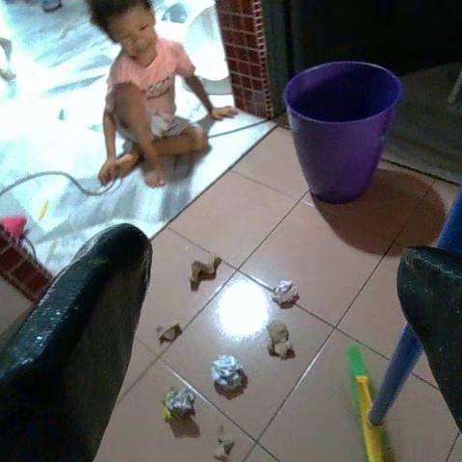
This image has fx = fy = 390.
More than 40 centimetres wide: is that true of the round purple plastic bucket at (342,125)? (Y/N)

N

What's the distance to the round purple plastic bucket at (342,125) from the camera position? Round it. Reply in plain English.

From where the picture was taken, the round purple plastic bucket at (342,125) is about 33 inches away.

